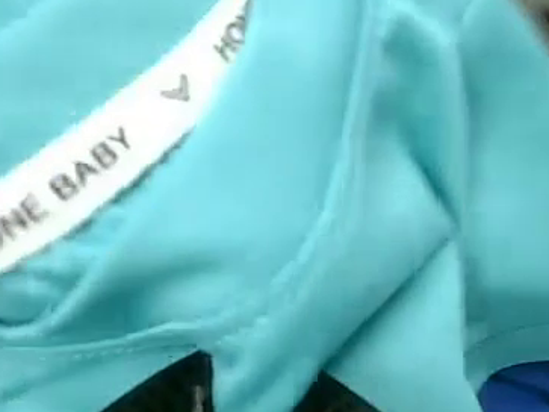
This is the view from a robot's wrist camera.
(1) Give the depth of the spot at (489, 406) relative to the camera. Report lengths in millimeters. Answer in JSON.
Solution: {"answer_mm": 192}
(2) What's the depth to the spot at (390, 317) (millimeters)? Answer in JSON.
Solution: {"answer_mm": 125}
(3) farther from camera: the spot at (543, 349) or the spot at (449, 344)? Answer in JSON.
Solution: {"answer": "spot at (543, 349)"}
(4) What's the distance to the spot at (511, 243) from the camera position (millimeters)? Answer in JSON.
Solution: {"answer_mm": 137}
(5) Measure the spot at (390, 317) to the spot at (449, 344), straight line. Report lengths in millimeters. Answer in JSON.
Solution: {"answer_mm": 11}
(6) Find the depth of the spot at (406, 318). Report lengths in millimeters. Answer in JSON.
Solution: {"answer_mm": 124}
